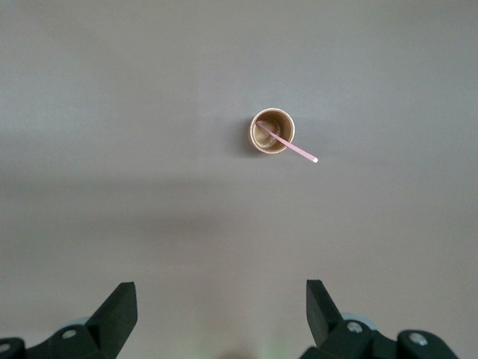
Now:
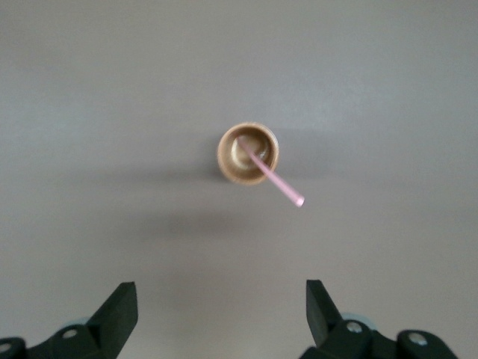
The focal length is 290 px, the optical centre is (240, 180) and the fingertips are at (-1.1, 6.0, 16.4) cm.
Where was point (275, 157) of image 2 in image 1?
[292, 134]
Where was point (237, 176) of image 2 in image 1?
[262, 149]
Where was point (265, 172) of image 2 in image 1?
[285, 144]
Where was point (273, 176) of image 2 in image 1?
[293, 146]
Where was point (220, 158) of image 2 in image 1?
[251, 134]
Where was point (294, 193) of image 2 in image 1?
[310, 157]
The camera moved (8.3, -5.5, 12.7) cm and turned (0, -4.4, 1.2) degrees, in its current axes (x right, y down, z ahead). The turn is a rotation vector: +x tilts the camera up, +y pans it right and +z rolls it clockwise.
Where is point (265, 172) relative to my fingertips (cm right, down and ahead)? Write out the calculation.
Match in image 1: (285, 144)
Lens distortion: small
Without the rotation = (285, 144) rotated by (0, 4.4, -1.2) degrees = (307, 142)
Shift in x = 307 - 265 = 42 px
Pixels from centre = 307 - 240 = 67 px
Depth = (focal length · move right - pixels from centre · move ahead) / shift = (290 · 8.3 - 67 · 12.7) / 42 = (2407 - 850.9) / 42 = 1556.1 / 42 = 37.0 cm
Right of the camera = (x - centre x) · depth / focal length = (265 - 240) · 37.0 / 290 = 3.2 cm
Down from the camera = (y - centre y) · depth / focal length = (172 - 180) · 37.0 / 290 = -1.0 cm
From the fingertips = (right, down, depth) - fingertips = (3.2, -1.0, 37.0) - (-1.1, 6.0, 16.4) = (4.3, -7.0, 20.6) cm
Would closing now pinch that exact spot? no
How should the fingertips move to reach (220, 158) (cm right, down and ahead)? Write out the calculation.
Match in image 1: (251, 134)
Lens distortion: small
Without the rotation = (251, 134) rotated by (0, 4.4, -1.2) degrees = (272, 133)
Shift in x = 272 - 220 = 52 px
Pixels from centre = 272 - 240 = 32 px
Depth = (focal length · move right - pixels from centre · move ahead) / shift = (290 · 8.3 - 32 · 12.7) / 52 = (2407 - 406.4) / 52 = 2000.6 / 52 = 38.5 cm
Right of the camera = (x - centre x) · depth / focal length = (220 - 240) · 38.5 / 290 = -2.7 cm
Down from the camera = (y - centre y) · depth / focal length = (158 - 180) · 38.5 / 290 = -2.9 cm
From the fingertips = (right, down, depth) - fingertips = (-2.7, -2.9, 38.5) - (-1.1, 6.0, 16.4) = (-1.6, -8.9, 22.1) cm
Would closing now pinch that exact spot? no
